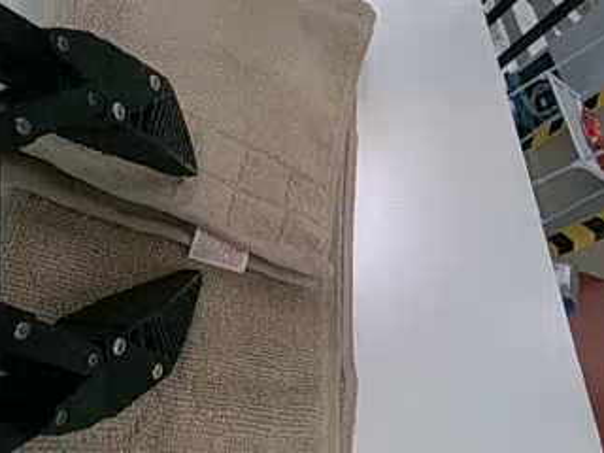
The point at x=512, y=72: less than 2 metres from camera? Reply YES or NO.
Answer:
NO
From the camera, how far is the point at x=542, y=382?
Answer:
30.8 centimetres.
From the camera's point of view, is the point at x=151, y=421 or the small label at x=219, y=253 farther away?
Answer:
The small label at x=219, y=253 is further away.
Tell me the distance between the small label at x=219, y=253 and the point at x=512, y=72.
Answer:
Approximately 300.2 centimetres.
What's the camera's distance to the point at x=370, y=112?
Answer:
Around 35.0 centimetres.
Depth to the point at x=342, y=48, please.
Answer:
33.0 centimetres.
